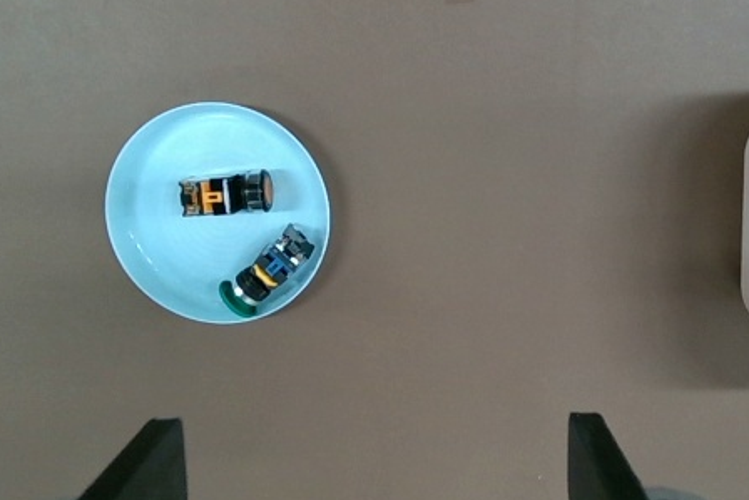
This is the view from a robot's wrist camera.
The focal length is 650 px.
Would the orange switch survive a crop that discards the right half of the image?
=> yes
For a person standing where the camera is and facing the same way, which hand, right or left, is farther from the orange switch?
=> right
